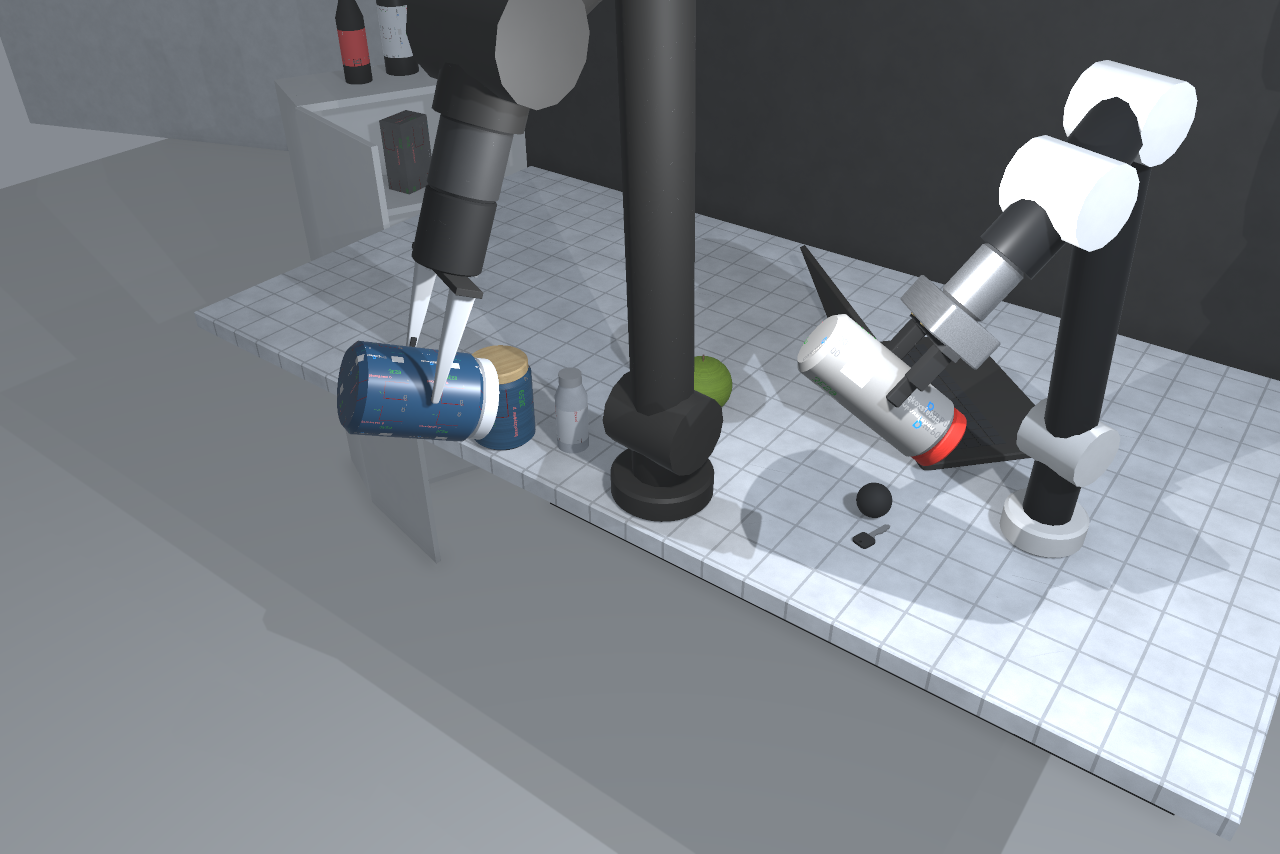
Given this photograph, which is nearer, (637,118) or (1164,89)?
(1164,89)

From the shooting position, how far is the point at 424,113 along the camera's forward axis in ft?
8.285

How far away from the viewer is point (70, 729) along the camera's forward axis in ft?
7.060

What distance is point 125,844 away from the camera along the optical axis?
76.06 inches

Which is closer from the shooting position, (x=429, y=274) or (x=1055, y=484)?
(x=429, y=274)

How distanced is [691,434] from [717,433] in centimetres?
5.5

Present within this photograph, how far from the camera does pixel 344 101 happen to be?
2204 mm

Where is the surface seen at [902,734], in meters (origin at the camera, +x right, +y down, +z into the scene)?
(0.549, 0.643, 2.136)

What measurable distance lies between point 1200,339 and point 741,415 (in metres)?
0.719

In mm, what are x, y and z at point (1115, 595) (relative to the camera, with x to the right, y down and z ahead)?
(526, 187, 1130)

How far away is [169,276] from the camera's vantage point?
12.781ft

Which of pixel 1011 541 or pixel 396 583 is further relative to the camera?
pixel 396 583

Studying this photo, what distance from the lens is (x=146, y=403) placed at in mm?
3174

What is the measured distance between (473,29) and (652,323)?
16.39 inches

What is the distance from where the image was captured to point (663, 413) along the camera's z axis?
116.9 centimetres

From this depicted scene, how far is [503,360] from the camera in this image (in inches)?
51.86

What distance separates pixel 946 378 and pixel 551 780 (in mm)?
1147
